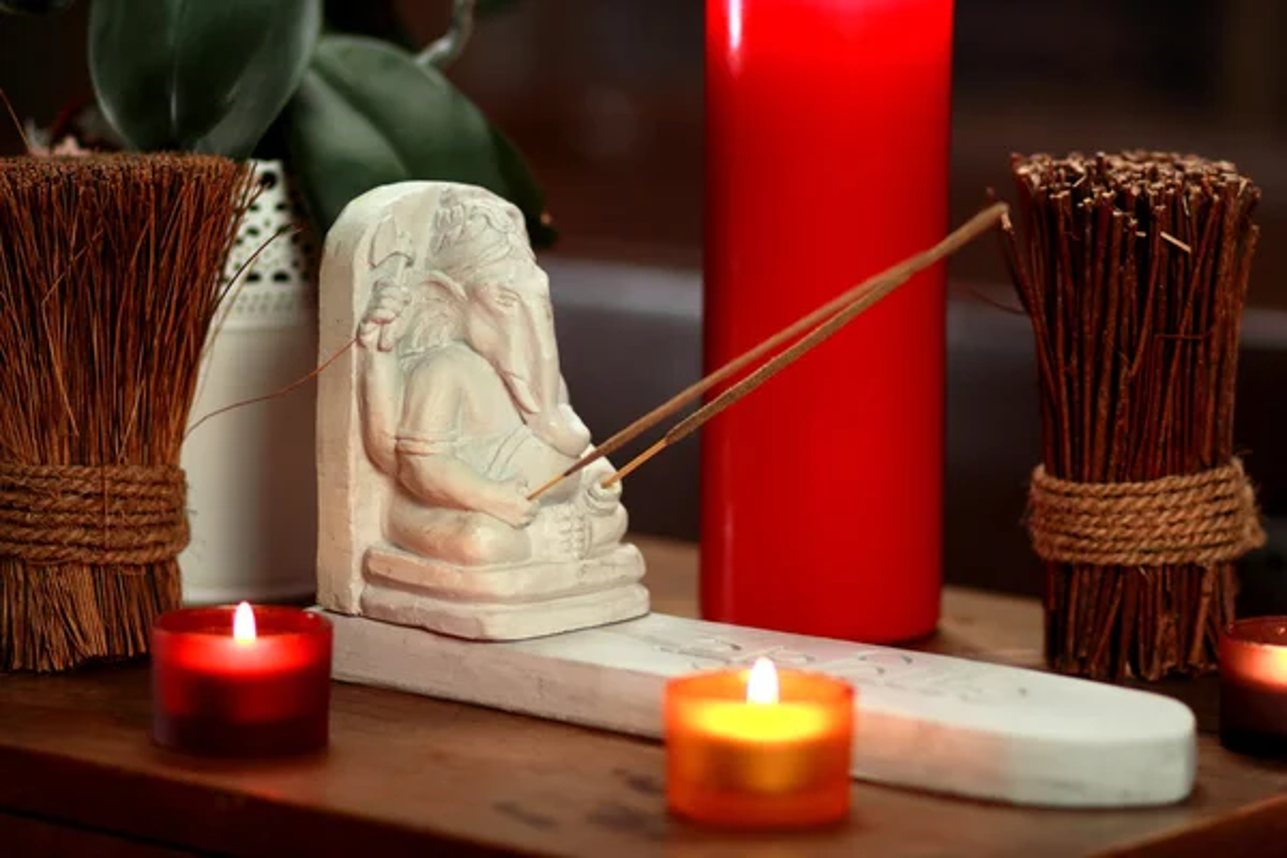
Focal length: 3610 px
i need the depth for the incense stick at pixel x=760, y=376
31.6 in.

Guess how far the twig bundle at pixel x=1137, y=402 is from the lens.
33.1 in.

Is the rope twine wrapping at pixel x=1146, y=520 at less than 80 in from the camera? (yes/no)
Yes.

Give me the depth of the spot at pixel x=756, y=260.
34.8 in.

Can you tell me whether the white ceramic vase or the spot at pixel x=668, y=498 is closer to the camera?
The white ceramic vase.

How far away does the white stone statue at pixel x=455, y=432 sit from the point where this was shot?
32.6 in.

